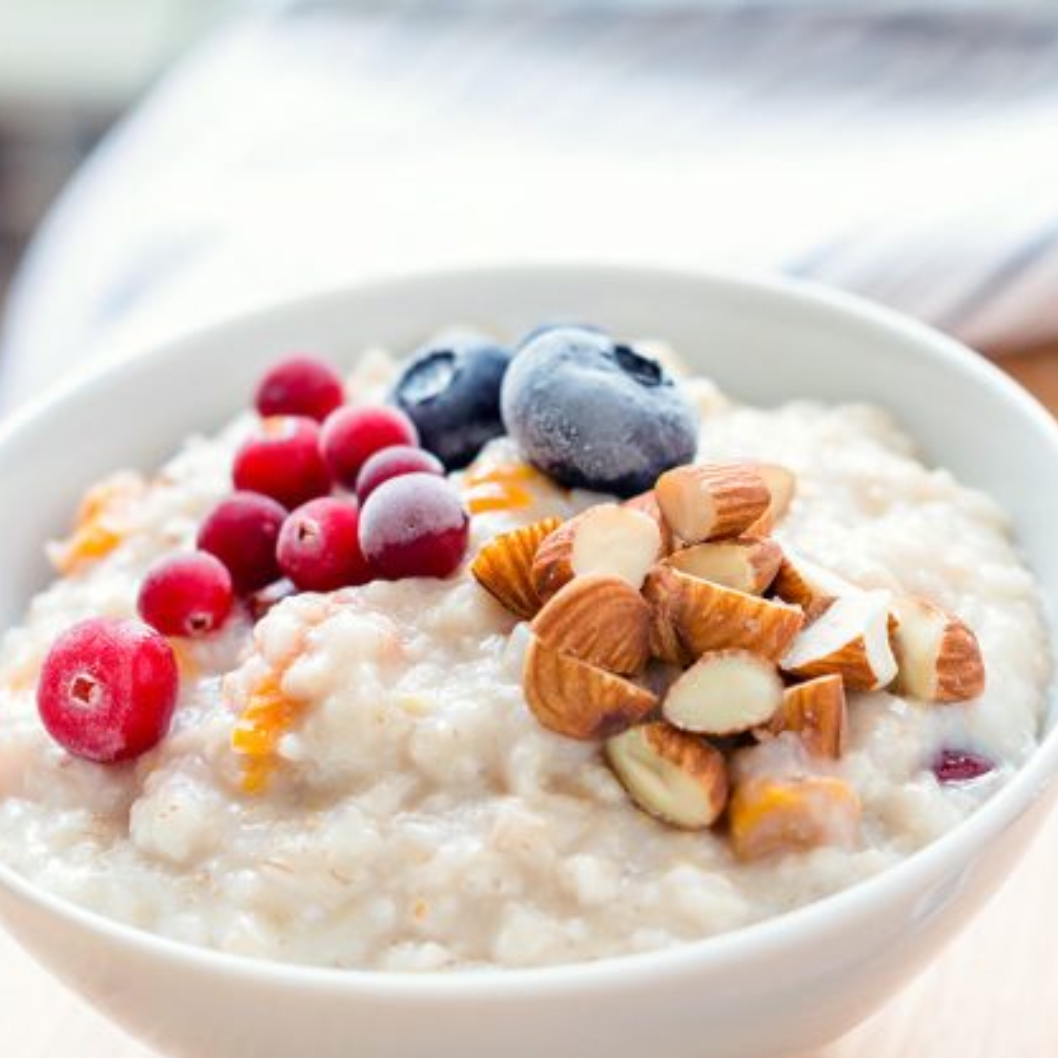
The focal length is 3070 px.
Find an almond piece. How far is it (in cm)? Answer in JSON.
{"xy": [579, 696], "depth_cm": 29.3}
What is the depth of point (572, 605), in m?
0.294
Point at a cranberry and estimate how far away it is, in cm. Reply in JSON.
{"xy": [107, 688], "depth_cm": 30.2}
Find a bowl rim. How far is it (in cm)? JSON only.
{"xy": [549, 973], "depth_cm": 26.9}
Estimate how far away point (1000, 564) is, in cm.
33.1
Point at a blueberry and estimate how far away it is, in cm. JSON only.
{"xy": [594, 412], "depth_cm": 31.9}
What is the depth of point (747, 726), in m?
0.293
